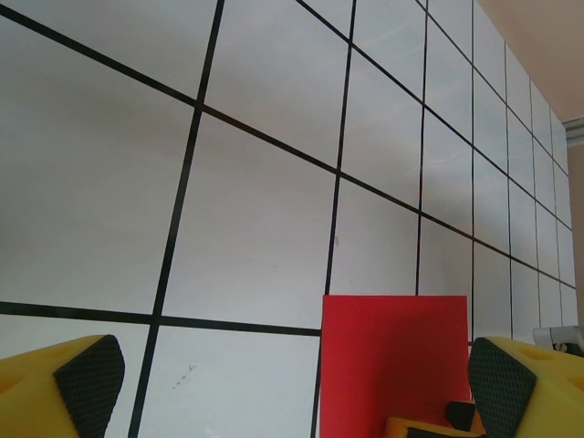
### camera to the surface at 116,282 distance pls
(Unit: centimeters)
14.1

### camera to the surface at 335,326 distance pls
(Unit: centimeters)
21.5

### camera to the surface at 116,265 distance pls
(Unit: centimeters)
14.2

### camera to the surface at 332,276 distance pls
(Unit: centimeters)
22.0

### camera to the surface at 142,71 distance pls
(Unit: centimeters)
15.7

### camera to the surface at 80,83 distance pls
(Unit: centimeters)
14.0

